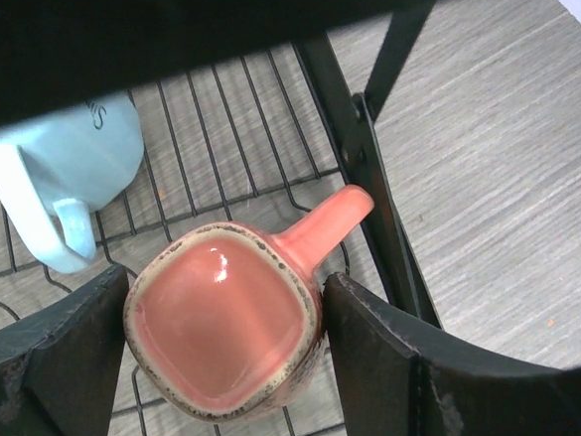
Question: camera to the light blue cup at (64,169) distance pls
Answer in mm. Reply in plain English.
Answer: The camera is 177mm from the light blue cup at (64,169).

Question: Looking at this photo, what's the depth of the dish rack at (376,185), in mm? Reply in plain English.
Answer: 185mm or so.

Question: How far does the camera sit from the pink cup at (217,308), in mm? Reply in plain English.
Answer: About 116mm from the camera.

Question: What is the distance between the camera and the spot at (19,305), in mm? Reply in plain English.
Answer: The depth is 236mm.

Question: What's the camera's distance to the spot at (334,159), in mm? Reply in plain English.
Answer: 269mm, roughly.

